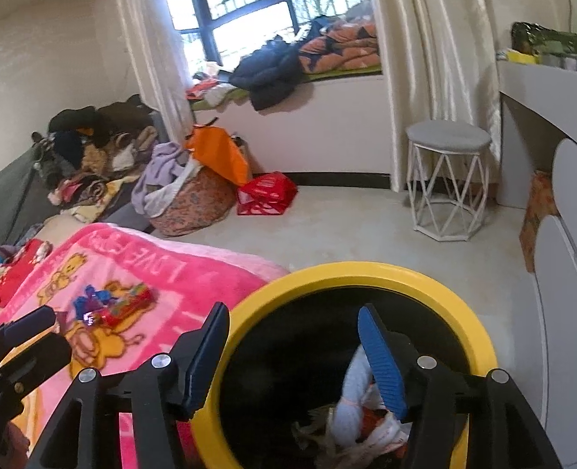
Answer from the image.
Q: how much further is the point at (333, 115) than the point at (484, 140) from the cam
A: 0.58 metres
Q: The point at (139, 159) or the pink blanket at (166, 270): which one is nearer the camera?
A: the pink blanket at (166, 270)
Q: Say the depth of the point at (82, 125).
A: 1.21 metres
